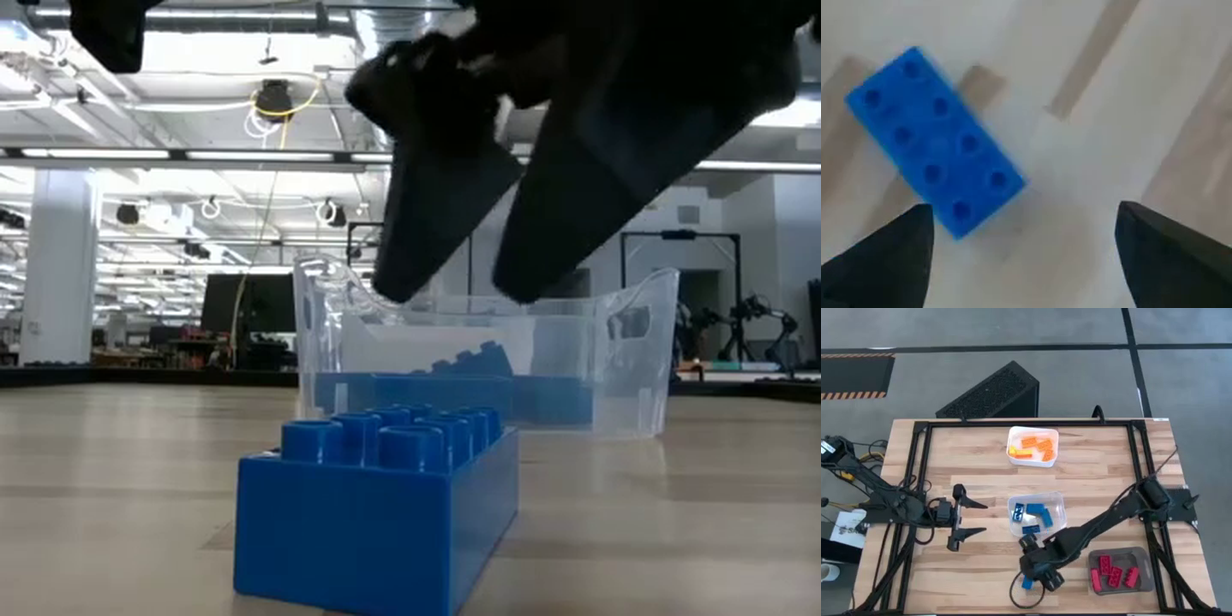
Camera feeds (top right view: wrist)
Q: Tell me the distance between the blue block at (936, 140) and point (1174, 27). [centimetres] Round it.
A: 11 cm.
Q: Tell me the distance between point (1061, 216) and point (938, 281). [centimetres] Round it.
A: 5 cm.
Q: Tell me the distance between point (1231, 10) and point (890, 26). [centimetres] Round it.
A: 14 cm.
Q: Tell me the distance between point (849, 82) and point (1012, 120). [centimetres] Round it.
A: 6 cm.
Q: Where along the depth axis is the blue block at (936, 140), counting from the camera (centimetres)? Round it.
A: 13 cm.
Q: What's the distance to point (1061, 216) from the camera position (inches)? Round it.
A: 6 in.
